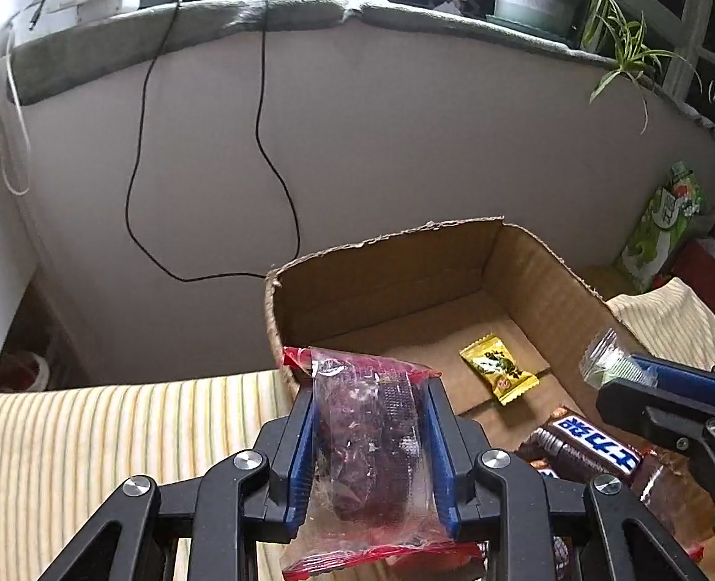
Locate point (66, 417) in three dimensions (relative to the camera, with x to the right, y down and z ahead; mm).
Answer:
(-173, 74, 164)

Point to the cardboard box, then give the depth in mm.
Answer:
(379, 277), 219 mm

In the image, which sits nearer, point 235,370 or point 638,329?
point 638,329

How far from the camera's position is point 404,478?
8.8cm

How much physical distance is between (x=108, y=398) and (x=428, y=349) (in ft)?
0.65

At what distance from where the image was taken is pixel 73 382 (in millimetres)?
528

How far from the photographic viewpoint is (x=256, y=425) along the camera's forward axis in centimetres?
18.5

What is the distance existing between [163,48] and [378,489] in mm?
430

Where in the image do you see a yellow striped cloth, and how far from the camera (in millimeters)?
(73,436), 157 millimeters

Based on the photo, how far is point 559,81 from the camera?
42.4 cm

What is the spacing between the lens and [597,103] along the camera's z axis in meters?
0.46

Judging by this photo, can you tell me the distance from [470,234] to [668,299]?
25.0 cm

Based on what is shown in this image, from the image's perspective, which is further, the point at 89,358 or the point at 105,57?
the point at 89,358

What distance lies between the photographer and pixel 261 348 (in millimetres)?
647

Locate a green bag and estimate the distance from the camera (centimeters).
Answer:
[667,222], 59.6 centimeters

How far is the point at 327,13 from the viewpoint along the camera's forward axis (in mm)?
319

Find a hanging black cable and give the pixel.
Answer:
(257, 131)

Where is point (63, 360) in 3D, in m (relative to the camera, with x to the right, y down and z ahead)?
(-0.521, 0.121, 0.506)

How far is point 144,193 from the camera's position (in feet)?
1.29

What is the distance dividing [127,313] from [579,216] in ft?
2.68

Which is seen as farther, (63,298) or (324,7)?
(63,298)
